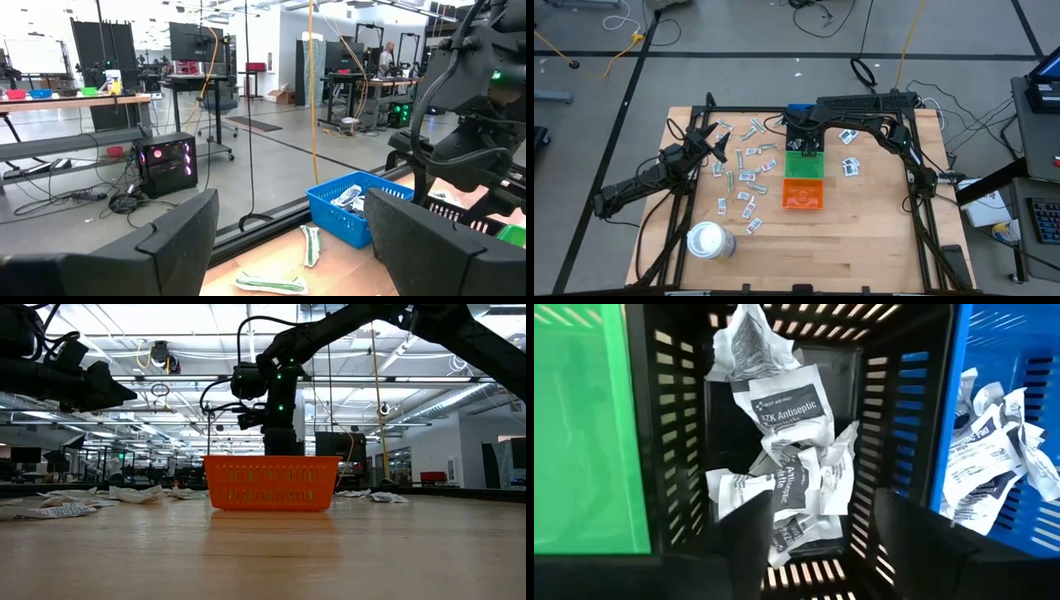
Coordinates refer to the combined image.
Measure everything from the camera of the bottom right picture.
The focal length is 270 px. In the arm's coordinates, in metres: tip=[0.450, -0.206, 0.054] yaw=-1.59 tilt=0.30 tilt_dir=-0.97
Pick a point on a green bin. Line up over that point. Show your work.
Green bin: at (583, 427)
Spot straight below the gripper: (809, 483)
Error right in the image ~ -0.104 m
Error up in the image ~ 0.027 m
Image right, in the arm's axes = (cos(yaw), sin(yaw)) = (cos(-1.59), sin(-1.59)) = (-0.019, -1.000)
Image up, in the arm's axes = (-sin(yaw), cos(yaw)) = (1.000, -0.019)
Move = error right * image right + error up * image up = -0.104 * (-0.019, -1.000) + 0.027 * (1.000, -0.019) = (0.029, 0.103) m
Goal = tip + move = (0.450, -0.206) + (0.029, 0.103) = (0.479, -0.103) m
Distance to move = sqrt(0.029**2 + 0.103**2) = 0.107 m
Already lined up (within 0.02 m)? 0.107 >= 0.02, so no
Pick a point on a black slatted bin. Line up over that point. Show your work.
Black slatted bin: at (674, 427)
Spot straight below the gripper: (809, 483)
Error right in the image ~ -0.058 m
Error up in the image ~ 0.029 m
Image right, in the arm's axes = (cos(yaw), sin(yaw)) = (cos(-1.59), sin(-1.59)) = (-0.019, -1.000)
Image up, in the arm's axes = (-sin(yaw), cos(yaw)) = (1.000, -0.019)
Move = error right * image right + error up * image up = -0.058 * (-0.019, -1.000) + 0.029 * (1.000, -0.019) = (0.030, 0.057) m
Goal = tip + move = (0.450, -0.206) + (0.030, 0.057) = (0.480, -0.149) m
Distance to move = sqrt(0.030**2 + 0.057**2) = 0.064 m
Already lined up (within 0.02 m)? 0.064 >= 0.02, so no
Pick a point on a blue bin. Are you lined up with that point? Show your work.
Blue bin: at (994, 353)
Spot straight below the gripper: (809, 483)
Error right in the image ~ 0.123 m
Error up in the image ~ 0.069 m
Image right, in the arm's axes = (cos(yaw), sin(yaw)) = (cos(-1.59), sin(-1.59)) = (-0.019, -1.000)
Image up, in the arm's axes = (-sin(yaw), cos(yaw)) = (1.000, -0.019)
Move = error right * image right + error up * image up = 0.123 * (-0.019, -1.000) + 0.069 * (1.000, -0.019) = (0.067, -0.124) m
Goal = tip + move = (0.450, -0.206) + (0.067, -0.124) = (0.517, -0.330) m
Distance to move = sqrt(0.067**2 + (-0.124)**2) = 0.141 m
Lined up (within 0.02 m)? 0.141 >= 0.02, so no
